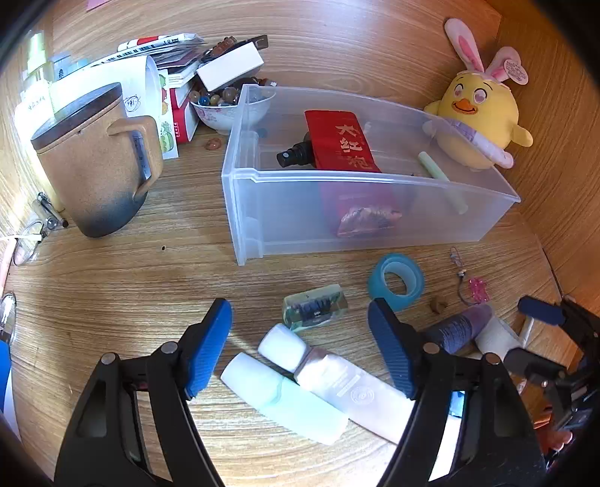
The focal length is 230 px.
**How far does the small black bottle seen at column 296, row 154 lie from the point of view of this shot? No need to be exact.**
Its depth is about 19 cm.

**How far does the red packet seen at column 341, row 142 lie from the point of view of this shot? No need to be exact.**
Its depth is about 19 cm.

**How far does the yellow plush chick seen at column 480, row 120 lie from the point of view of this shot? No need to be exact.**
Its depth is about 22 cm.

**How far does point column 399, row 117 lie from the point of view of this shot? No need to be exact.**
Its depth is about 23 cm.

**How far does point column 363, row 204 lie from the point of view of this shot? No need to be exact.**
Its depth is about 13 cm.

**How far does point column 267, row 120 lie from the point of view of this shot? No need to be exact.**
Its depth is about 22 cm.

